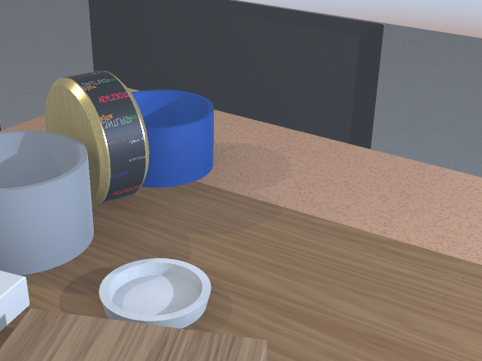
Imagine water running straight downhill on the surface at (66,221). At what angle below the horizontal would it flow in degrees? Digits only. 90
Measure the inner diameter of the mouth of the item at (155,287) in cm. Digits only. 4.9
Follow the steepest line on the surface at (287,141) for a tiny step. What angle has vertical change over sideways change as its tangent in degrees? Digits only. 0
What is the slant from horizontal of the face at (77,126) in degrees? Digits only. 90
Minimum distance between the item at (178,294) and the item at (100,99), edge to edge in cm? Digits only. 6.5
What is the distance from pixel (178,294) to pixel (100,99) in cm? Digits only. 13.3
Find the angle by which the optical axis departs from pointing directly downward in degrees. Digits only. 65
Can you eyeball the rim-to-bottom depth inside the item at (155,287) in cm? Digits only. 0.7
